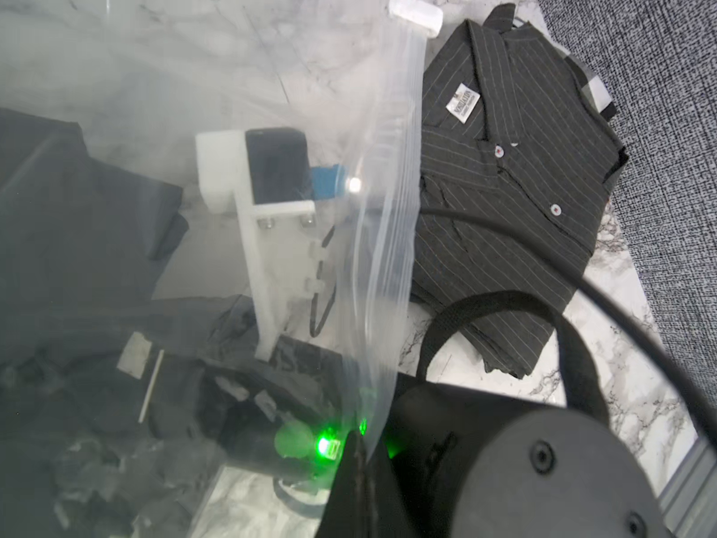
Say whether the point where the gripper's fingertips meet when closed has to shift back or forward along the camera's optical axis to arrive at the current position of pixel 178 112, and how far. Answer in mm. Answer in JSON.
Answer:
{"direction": "forward", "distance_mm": 129}

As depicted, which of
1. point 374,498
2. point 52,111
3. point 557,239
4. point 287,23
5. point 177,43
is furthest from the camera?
point 557,239

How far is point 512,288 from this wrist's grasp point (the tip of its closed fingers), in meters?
0.230

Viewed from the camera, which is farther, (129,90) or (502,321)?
(502,321)

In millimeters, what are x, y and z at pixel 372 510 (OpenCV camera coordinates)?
(3, 49, 64)

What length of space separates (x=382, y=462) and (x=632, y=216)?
0.569 metres

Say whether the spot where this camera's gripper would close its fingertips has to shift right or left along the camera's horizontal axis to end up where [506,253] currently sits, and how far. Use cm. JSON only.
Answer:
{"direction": "right", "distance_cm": 13.7}

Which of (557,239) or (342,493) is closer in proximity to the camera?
(342,493)

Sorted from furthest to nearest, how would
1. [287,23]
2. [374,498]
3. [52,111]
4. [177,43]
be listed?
1. [287,23]
2. [177,43]
3. [52,111]
4. [374,498]

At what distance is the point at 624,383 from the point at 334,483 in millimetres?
466

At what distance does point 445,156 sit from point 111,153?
0.255 m

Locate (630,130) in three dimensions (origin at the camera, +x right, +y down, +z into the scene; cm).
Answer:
(38.1, -18.3, 42.3)

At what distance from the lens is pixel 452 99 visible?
28.5 centimetres

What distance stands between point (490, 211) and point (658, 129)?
322 millimetres

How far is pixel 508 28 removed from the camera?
315mm

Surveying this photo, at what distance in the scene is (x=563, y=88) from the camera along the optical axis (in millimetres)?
324

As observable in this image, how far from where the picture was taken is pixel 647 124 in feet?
1.332

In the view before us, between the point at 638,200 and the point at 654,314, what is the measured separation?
17.3cm

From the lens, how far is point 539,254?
0.288m

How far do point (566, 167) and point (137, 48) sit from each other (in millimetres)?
390

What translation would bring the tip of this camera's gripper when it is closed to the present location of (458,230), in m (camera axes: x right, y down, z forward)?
(0.087, -0.083, 0.168)

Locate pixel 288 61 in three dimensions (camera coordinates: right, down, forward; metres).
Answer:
(-0.059, -0.163, 0.255)

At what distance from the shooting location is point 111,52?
210mm

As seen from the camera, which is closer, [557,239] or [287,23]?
[287,23]

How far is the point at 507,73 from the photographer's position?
30.3 centimetres

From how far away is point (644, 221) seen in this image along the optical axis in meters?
0.444

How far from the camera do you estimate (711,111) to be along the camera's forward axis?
0.355 m
